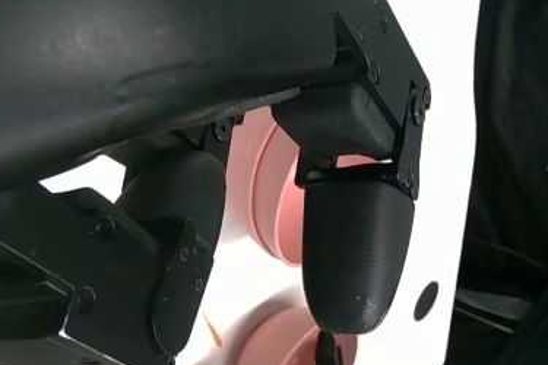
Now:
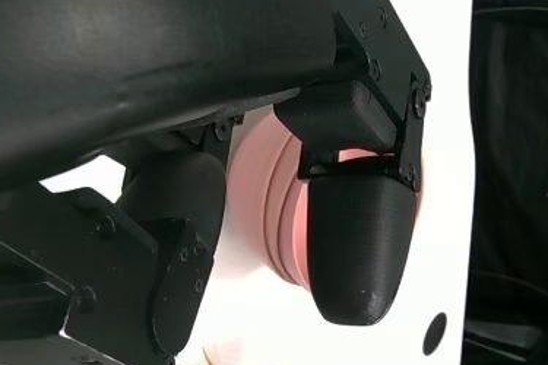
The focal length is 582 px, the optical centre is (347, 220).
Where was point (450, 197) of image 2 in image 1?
[449, 171]
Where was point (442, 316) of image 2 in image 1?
[434, 284]
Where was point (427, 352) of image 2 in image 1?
[417, 318]
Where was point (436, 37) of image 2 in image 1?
[444, 13]
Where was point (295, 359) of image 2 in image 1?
hidden
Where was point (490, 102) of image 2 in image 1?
[496, 74]
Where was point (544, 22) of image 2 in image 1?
out of view
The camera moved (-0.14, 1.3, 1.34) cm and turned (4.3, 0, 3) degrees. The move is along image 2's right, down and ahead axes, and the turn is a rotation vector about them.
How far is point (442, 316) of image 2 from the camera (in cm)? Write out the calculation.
Match in image 1: (434, 284)
Lens distortion: small
Without the rotation = (434, 284) rotated by (-4.3, 0, -3) degrees = (439, 324)
Parallax in y = 324 - 316 = 8 px, too small to triangulate
Depth by eye ≈ 72.4 cm
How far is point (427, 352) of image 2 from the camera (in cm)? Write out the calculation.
Match in image 1: (417, 318)
Lens distortion: small
Without the rotation = (417, 318) rotated by (-4.3, 0, -3) degrees = (424, 360)
Parallax in y = 360 - 352 = 8 px, too small to triangulate
Depth by eye ≈ 72.0 cm
